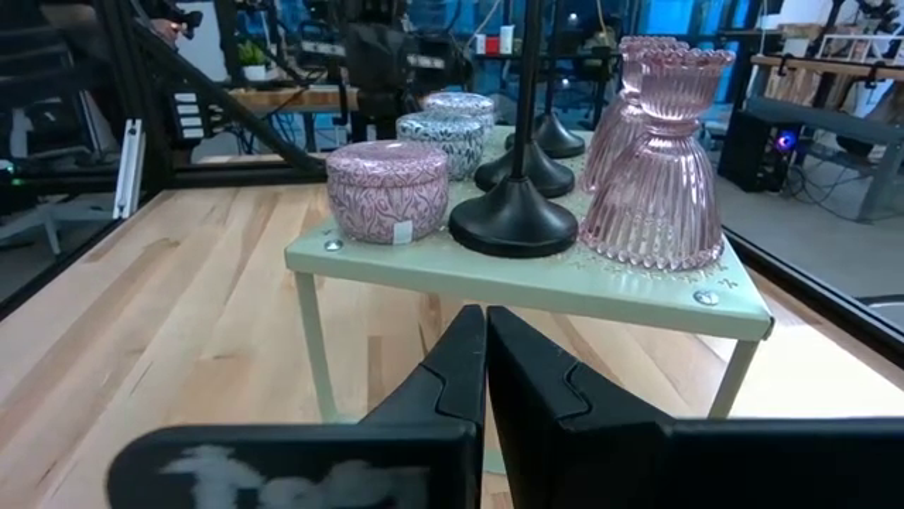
Estimate the camera's range to the stand at column 510, row 225.
223mm

How wide is the round lavender holder at column 387, row 181 where the fingers would close on it?
59mm

distance from camera to the round lavender holder at column 387, row 181?
212mm

If you stretched a string from the stand at column 510, row 225 straight to the round lavender holder at column 387, row 181, how long would it be?
62mm

